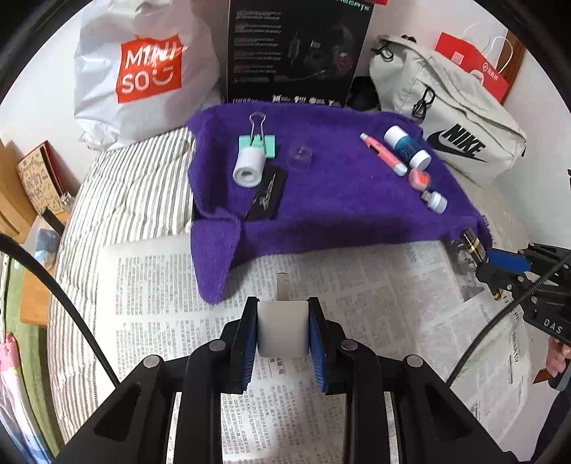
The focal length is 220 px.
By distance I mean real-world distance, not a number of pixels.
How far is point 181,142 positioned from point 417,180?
0.320 m

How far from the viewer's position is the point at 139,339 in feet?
0.446

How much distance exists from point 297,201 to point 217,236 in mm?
97

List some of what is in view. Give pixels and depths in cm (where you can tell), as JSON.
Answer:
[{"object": "green binder clip", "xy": [258, 143]}, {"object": "striped bedding", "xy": [117, 200], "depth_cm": 20.0}, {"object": "pink pen", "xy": [383, 158], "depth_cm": 26.5}, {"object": "black box", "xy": [296, 49]}, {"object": "grey Nike bag", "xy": [446, 117], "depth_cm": 24.1}, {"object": "blue-white tube", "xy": [407, 149], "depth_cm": 25.6}]

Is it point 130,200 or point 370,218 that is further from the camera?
point 130,200

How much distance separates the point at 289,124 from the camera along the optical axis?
0.889 ft

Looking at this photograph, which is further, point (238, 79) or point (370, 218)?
point (238, 79)

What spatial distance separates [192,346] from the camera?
0.142 meters

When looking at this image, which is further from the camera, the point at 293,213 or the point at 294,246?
the point at 293,213

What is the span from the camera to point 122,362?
0.123 metres

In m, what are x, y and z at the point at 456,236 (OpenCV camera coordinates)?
(0.221, -0.014, 0.213)

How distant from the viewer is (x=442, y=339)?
158 mm

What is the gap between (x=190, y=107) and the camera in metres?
0.247

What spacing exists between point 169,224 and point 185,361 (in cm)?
15.5

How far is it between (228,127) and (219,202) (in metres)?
0.130

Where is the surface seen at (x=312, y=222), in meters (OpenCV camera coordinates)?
(0.023, -0.019, 0.162)

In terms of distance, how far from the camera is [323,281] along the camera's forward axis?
7.08 inches

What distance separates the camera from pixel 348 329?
162mm
